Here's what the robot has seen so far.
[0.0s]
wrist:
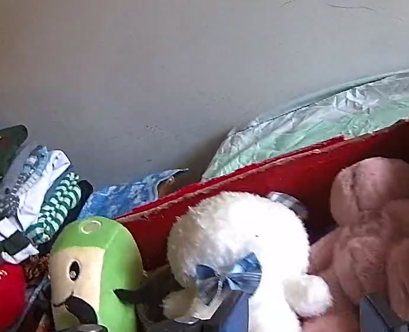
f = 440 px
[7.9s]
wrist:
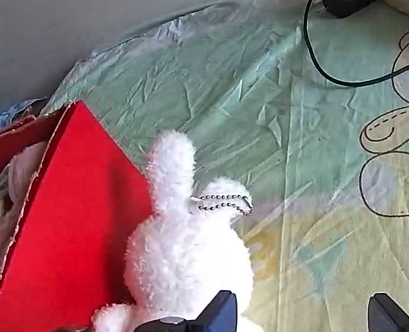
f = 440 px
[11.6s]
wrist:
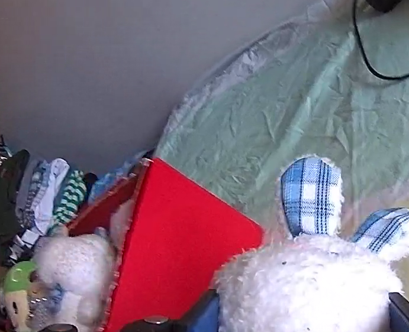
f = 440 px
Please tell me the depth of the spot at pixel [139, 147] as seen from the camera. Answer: 1014 millimetres
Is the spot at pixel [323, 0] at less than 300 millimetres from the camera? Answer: no
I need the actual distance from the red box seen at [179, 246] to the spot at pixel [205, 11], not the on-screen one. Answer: 431 millimetres
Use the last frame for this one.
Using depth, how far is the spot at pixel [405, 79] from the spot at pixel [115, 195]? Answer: 285 millimetres
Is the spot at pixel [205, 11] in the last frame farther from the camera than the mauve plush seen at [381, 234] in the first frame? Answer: yes
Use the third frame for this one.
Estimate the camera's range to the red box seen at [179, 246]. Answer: 338 millimetres
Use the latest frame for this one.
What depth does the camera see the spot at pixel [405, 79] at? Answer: 359 millimetres
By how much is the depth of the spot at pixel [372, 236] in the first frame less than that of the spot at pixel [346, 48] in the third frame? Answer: 233 millimetres
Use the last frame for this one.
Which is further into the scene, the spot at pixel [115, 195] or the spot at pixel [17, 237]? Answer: the spot at pixel [17, 237]
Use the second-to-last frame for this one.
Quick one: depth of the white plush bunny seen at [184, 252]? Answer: 243 millimetres
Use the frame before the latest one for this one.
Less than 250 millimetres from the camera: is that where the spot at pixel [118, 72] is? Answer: no
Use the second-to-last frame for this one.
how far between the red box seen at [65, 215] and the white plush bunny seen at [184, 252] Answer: 80 millimetres
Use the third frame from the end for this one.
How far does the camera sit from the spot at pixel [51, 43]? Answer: 802 millimetres
